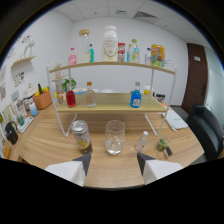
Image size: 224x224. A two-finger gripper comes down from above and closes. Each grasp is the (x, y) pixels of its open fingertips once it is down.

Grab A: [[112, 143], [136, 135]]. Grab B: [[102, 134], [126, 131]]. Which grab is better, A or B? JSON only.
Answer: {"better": "B", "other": "slips"}

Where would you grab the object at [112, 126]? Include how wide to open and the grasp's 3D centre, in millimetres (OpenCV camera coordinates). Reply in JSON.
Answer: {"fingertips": [[103, 131], [126, 132]], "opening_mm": 81, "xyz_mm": [11, 67, 294]}

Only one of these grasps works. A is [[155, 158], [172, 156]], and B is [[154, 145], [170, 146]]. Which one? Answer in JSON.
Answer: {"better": "B", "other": "off_balance"}

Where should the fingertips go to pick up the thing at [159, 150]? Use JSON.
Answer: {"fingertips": [[154, 145], [170, 144]]}

